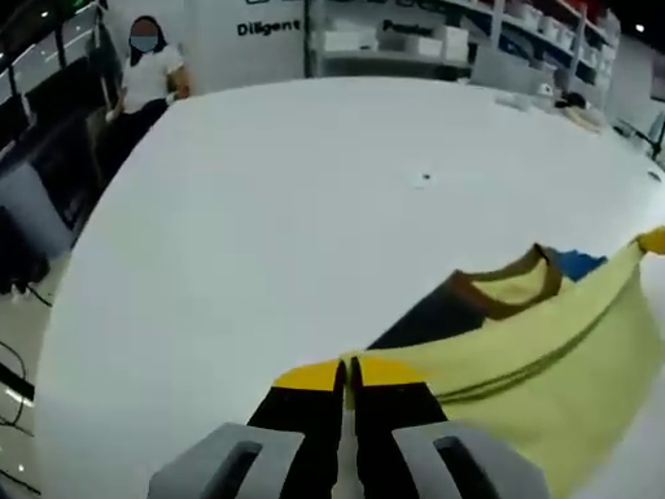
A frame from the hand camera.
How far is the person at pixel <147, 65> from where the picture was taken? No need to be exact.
Roughly 117 centimeters
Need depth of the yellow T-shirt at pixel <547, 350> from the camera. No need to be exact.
Roughly 15 centimeters
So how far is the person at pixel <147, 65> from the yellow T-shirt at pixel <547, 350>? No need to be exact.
Roughly 210 centimeters
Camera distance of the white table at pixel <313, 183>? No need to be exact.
Roughly 32 centimeters
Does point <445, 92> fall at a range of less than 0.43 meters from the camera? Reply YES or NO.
NO
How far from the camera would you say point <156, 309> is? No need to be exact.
Roughly 20 centimeters
